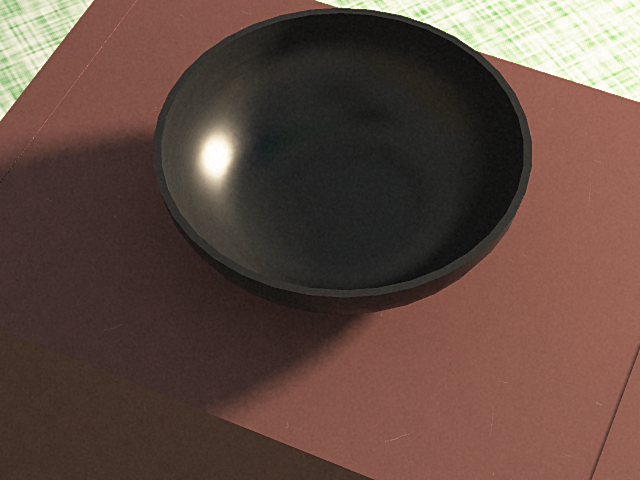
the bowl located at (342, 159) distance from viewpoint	22.1 inches
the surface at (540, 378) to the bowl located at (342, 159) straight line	4.8 inches
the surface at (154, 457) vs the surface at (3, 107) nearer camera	the surface at (154, 457)
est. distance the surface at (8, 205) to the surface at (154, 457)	4.5 inches
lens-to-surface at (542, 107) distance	23.0 inches
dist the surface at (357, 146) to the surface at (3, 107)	26.0 inches
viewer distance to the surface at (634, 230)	21.5 inches
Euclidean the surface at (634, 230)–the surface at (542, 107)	2.8 inches
